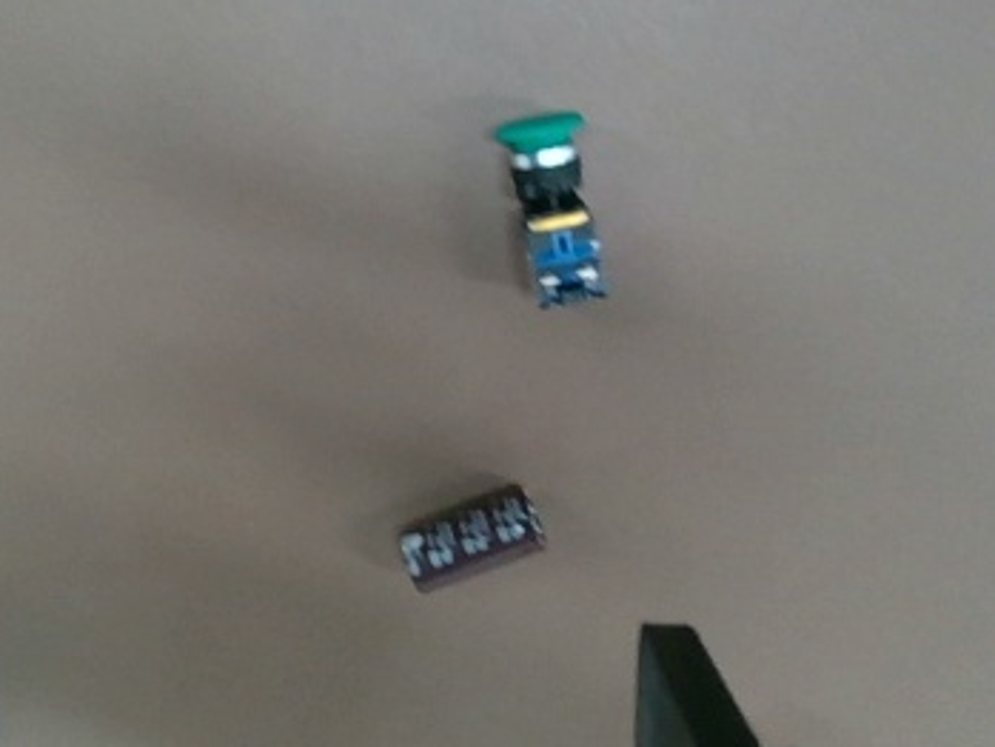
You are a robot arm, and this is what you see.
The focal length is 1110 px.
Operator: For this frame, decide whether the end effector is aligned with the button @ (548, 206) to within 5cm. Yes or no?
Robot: No
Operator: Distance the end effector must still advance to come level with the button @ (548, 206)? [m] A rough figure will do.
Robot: It's 0.30m.
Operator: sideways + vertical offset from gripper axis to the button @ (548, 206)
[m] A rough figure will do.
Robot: Move 0.08m to the right and 0.04m up.
